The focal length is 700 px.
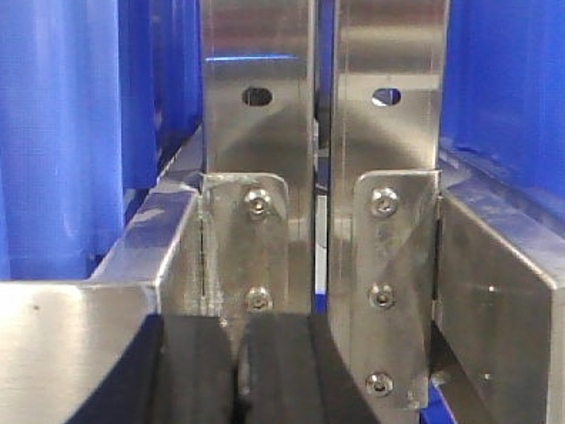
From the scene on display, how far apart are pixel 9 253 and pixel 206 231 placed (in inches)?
4.12

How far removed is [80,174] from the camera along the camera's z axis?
254 mm

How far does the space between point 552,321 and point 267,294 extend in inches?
5.54

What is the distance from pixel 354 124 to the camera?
0.32m

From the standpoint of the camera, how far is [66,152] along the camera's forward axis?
0.24m

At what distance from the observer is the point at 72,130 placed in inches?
9.67

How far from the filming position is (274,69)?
1.001 feet

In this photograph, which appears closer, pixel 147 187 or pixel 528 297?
pixel 528 297

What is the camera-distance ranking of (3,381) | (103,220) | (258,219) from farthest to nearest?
(258,219)
(103,220)
(3,381)

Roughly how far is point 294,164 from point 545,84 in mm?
135

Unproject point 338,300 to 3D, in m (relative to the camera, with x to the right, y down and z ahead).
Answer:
(0.027, 0.044, 0.356)

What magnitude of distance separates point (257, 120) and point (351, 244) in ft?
0.25

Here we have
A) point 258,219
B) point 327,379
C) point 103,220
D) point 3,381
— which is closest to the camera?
point 327,379

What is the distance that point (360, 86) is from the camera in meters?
0.32

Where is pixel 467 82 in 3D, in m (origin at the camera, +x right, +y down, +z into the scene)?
(0.137, -0.097, 0.534)

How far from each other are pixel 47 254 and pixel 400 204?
16.5 cm

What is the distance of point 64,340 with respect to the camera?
21.1cm

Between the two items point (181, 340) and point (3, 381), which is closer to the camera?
point (181, 340)

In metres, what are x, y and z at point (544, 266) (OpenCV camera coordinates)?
(0.088, 0.018, 0.250)

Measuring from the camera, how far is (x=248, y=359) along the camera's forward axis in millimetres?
97

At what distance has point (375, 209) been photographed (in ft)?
1.10

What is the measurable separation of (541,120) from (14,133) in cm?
25.6

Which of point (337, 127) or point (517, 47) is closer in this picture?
point (337, 127)
